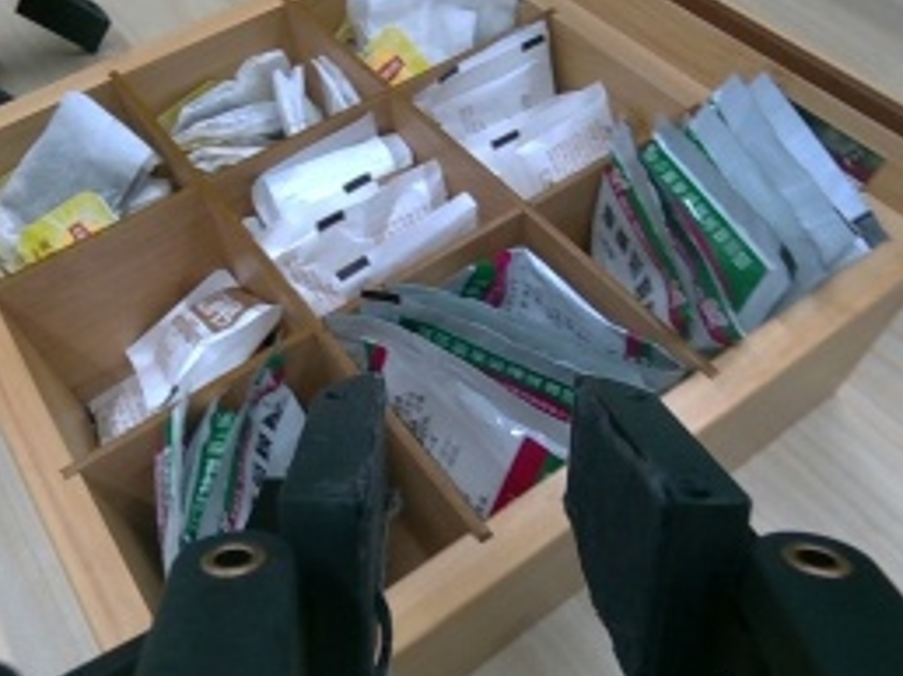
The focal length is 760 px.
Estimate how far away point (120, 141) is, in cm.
24.3
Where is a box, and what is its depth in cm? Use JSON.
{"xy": [645, 40], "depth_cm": 25.5}
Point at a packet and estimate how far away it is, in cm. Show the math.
Pixel: (215, 327)
Edges: (145, 390), (250, 298)
Size in pixels = √((250 − 145)² + (390 − 298)²) = 140 px
Real size ≈ 4.3 cm
Distance from the camera = focal length × real size / size in pixels = 760 × 4.3 / 140 = 23.3 cm
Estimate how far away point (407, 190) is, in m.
0.24
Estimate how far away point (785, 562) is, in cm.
6.7
